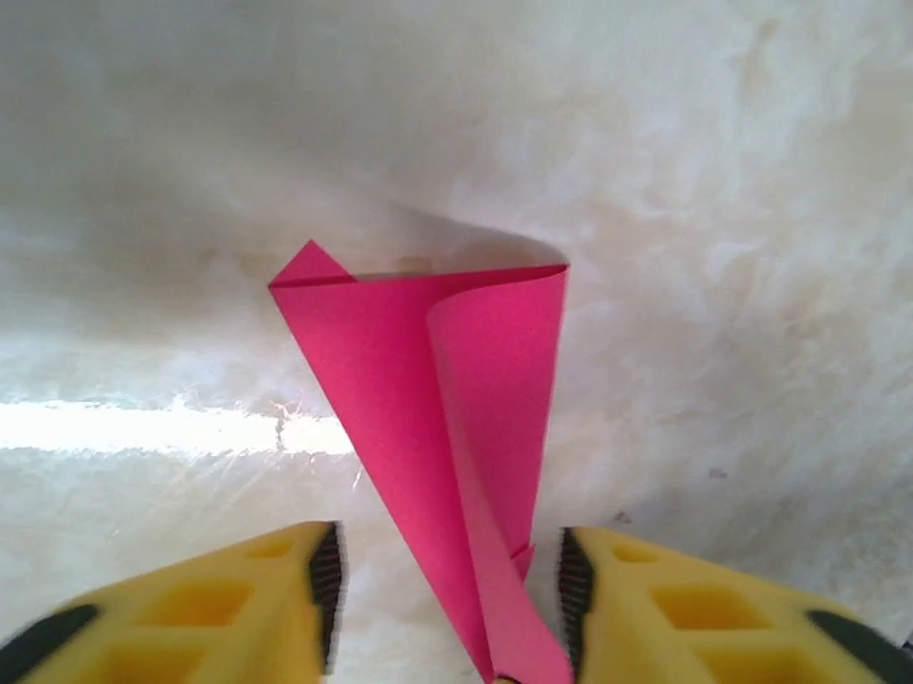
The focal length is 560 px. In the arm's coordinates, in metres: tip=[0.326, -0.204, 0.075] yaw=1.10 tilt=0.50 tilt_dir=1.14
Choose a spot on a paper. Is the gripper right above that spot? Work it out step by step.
Paper: pixel (432, 366)
Going straight down, the gripper lands at: (340, 398)
Gap right in the picture ≈ 0.025 m
Gap up in the picture ≈ 0.005 m
Picture right, in the arm's axes = (cos(yaw), sin(yaw)) = (cos(1.10), sin(1.10)) = (0.454, 0.891)
Picture up, in the arm's axes = (-sin(yaw), cos(yaw)) = (-0.891, 0.454)
Move = gap right × picture right + gap up × picture up = 0.025 × (0.454, 0.891) + 0.005 × (-0.891, 0.454) = (0.007, 0.025) m
Target = tip + move = (0.326, -0.204) + (0.007, 0.025) = (0.333, -0.179) m
Distance to move = √(0.007² + 0.025²) = 0.026 m
Lined up (within 0.02 m)? 0.026 ≥ 0.02, so no
